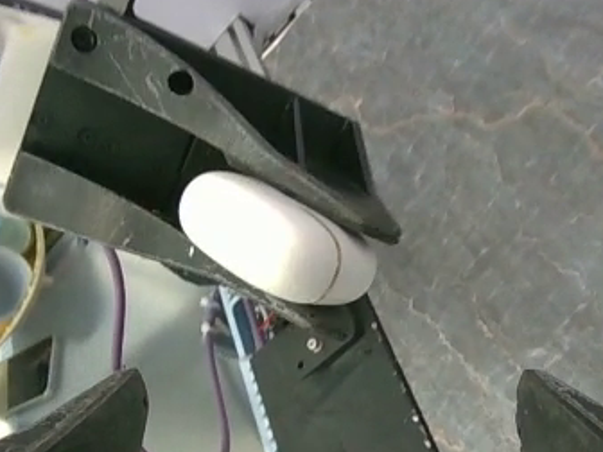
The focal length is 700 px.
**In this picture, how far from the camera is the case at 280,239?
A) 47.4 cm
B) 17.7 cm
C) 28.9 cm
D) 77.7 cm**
B

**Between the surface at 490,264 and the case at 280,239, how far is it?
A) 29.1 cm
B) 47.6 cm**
A

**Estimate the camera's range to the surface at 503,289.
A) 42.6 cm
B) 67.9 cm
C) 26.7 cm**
A

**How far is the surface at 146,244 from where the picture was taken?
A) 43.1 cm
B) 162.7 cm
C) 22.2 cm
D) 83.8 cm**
C

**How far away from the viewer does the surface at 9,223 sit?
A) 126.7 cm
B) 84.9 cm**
B

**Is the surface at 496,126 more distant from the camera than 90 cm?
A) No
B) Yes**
A

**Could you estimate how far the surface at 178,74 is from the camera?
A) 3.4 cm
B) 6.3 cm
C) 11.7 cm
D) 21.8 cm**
D

